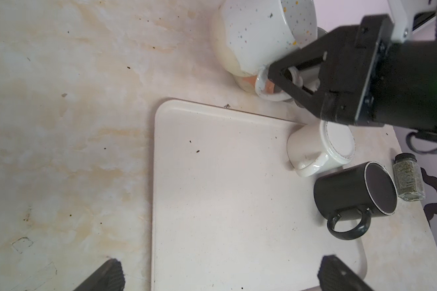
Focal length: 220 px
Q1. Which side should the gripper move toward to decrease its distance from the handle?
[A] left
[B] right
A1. B

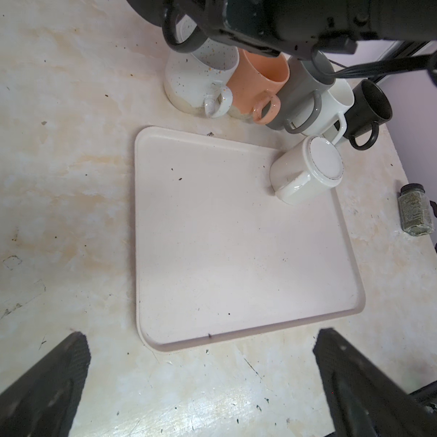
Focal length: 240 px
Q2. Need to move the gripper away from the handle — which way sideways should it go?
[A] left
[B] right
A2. A

